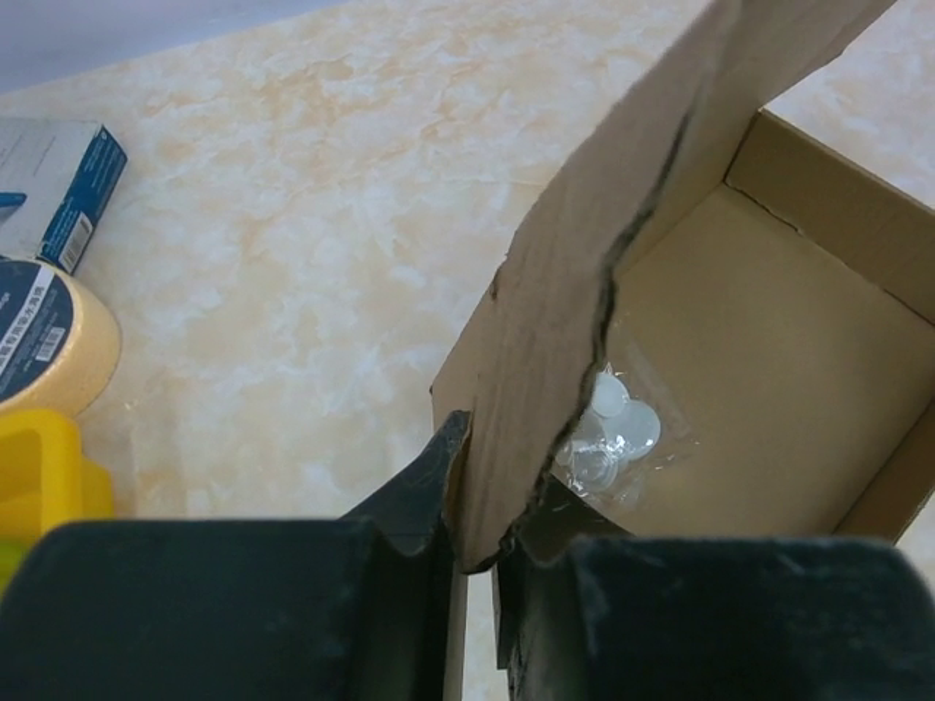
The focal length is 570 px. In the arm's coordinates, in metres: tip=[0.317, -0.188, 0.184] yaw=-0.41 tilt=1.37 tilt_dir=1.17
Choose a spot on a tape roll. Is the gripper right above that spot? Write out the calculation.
Tape roll: at (60, 336)
Going straight down, the gripper lands at: (484, 540)
Offset right in the picture ~ -0.231 m
Offset up in the picture ~ 0.098 m
Picture right, in the arm's axes = (cos(yaw), sin(yaw)) = (cos(-0.41), sin(-0.41)) = (0.917, -0.399)
Picture up, in the arm's axes = (-sin(yaw), cos(yaw)) = (0.399, 0.917)
Move = offset right * picture right + offset up * picture up = -0.231 * (0.917, -0.399) + 0.098 * (0.399, 0.917) = (-0.173, 0.182) m
Goal = tip + move = (0.317, -0.188) + (-0.173, 0.182) = (0.144, -0.006) m
Distance to move = sqrt((-0.173)**2 + 0.182**2) = 0.251 m
Lined up (within 0.02 m)? 0.251 >= 0.02, so no
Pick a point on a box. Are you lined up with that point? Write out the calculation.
Box: at (767, 270)
Going straight down, the gripper lands at: (484, 540)
Offset right in the picture ~ 0.179 m
Offset up in the picture ~ 0.163 m
Picture right, in the arm's axes = (cos(yaw), sin(yaw)) = (cos(-0.41), sin(-0.41)) = (0.917, -0.399)
Picture up, in the arm's axes = (-sin(yaw), cos(yaw)) = (0.399, 0.917)
Move = offset right * picture right + offset up * picture up = 0.179 * (0.917, -0.399) + 0.163 * (0.399, 0.917) = (0.229, 0.078) m
Goal = tip + move = (0.317, -0.188) + (0.229, 0.078) = (0.546, -0.110) m
Distance to move = sqrt(0.229**2 + 0.078**2) = 0.242 m
Lined up (within 0.02 m)? 0.242 >= 0.02, so no
